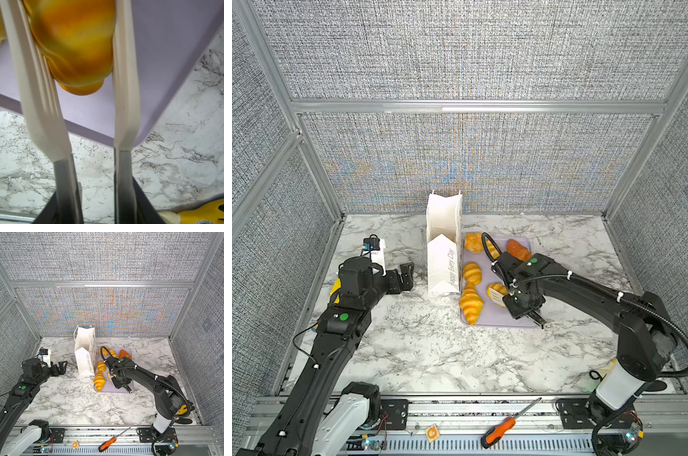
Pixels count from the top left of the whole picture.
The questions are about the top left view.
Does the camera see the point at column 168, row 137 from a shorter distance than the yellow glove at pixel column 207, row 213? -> yes
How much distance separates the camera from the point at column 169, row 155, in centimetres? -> 23.3
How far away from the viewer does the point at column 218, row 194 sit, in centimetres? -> 31.7
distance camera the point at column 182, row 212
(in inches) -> 11.7
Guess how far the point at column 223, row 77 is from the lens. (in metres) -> 0.193
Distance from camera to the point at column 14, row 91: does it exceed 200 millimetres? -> no
